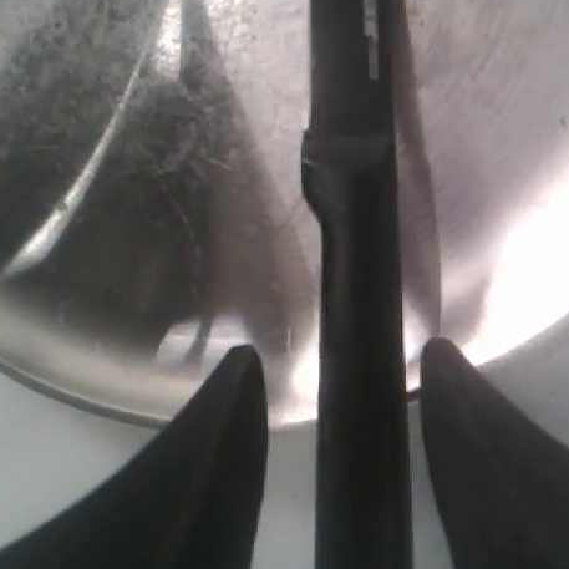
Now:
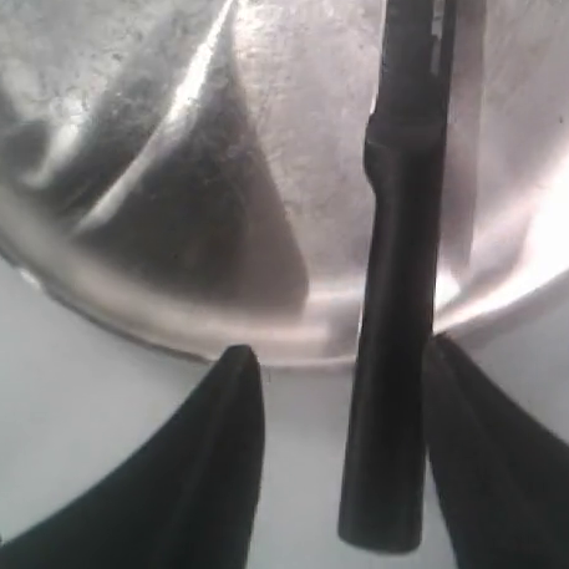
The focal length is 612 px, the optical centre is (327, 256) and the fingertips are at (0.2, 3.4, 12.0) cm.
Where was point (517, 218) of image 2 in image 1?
[504, 243]
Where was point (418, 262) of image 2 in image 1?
[378, 314]
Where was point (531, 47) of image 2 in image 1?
[526, 30]
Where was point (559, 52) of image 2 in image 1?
[563, 38]
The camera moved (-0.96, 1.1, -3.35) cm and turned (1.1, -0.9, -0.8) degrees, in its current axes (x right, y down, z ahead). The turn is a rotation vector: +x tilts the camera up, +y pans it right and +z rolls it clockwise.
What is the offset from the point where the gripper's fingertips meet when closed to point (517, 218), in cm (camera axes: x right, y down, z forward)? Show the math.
Match in image 1: (504, 243)
Lens distortion: small
Without the rotation = (504, 243) rotated by (-1.1, 0.9, 0.8) degrees = (515, 257)
Disparity in y = 257 - 218 = 39 px
Pixels from centre = 257 - 256 = 1 px
Depth = (focal length · move down - pixels from centre · move ahead) / disparity = (612 · 1.1 - 1 · (-3.35)) / 39 = (673.2 - (-3.35)) / 39 = 676.55 / 39 = 17.3 cm
Right of the camera = (x - centre x) · depth / focal length = (517 - 327) · 17.3 / 612 = 5.4 cm
Down from the camera = (y - centre y) · depth / focal length = (218 - 256) · 17.3 / 612 = -1.1 cm
Offset = (right, down, depth) - fingertips = (5.4, -1.1, 17.3) - (0.2, 3.4, 12.0) = (5.2, -4.5, 5.3) cm
Between the fingers? no
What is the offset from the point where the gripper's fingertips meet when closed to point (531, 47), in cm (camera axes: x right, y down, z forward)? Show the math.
Match in image 1: (526, 30)
Lens distortion: small
Without the rotation = (526, 30) rotated by (-1.1, 0.9, 0.8) degrees = (538, 45)
Disparity in x = 538 - 531 = 7 px, too small to triangulate
Depth ≈ 17.2 cm
Right of the camera = (x - centre x) · depth / focal length = (531 - 327) · 17.2 / 612 = 5.7 cm
Down from the camera = (y - centre y) · depth / focal length = (47 - 256) · 17.2 / 612 = -5.9 cm
Offset = (right, down, depth) - fingertips = (5.7, -5.9, 17.2) - (0.2, 3.4, 12.0) = (5.5, -9.3, 5.2) cm
Between the fingers? no
